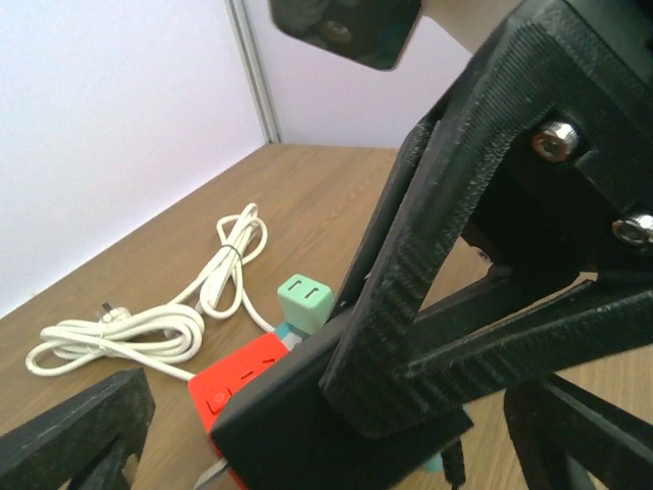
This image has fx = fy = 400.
viewer distance to the spot at pixel (x=216, y=293)	40.1 centimeters
dist the spot at pixel (x=328, y=400) to the spot at pixel (x=216, y=293)	33.6 centimeters
the spot at pixel (x=314, y=17) z distance from camera	11.2 centimeters
proximity winner the spot at pixel (x=617, y=74) vs the spot at pixel (x=328, y=400)	the spot at pixel (x=617, y=74)
point-to-point distance the spot at pixel (x=571, y=326)–the spot at pixel (x=314, y=17)	10.1 centimeters
estimated 3D distance, the spot at pixel (x=40, y=403) to the spot at pixel (x=617, y=74)	45.9 centimeters
